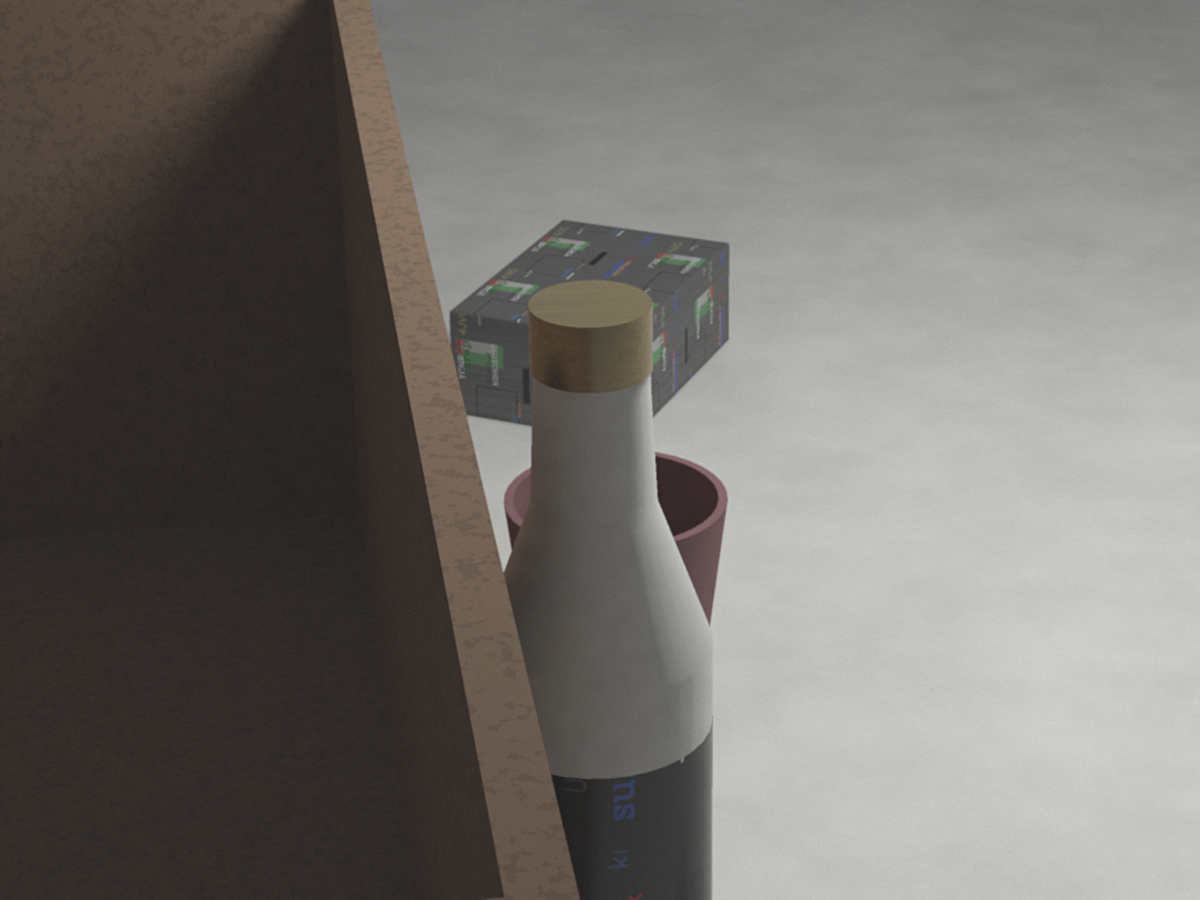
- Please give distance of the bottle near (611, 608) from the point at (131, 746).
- 29.5 centimetres
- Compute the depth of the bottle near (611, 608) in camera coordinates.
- 65.4 centimetres
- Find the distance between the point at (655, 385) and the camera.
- 112.7 centimetres
